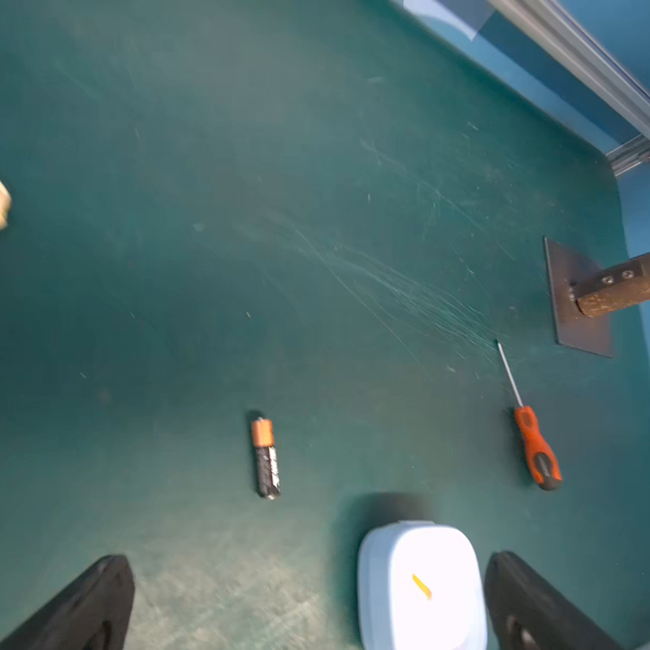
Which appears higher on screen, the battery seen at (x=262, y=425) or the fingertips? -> The battery seen at (x=262, y=425) is higher in the image.
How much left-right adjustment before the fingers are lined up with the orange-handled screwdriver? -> It's 23.6 cm to the right.
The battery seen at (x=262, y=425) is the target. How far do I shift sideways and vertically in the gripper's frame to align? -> Go 3.3 cm to the left and 6.4 cm down.
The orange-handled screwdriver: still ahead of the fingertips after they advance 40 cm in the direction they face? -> no
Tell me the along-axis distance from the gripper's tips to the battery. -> 13.4 cm or so.
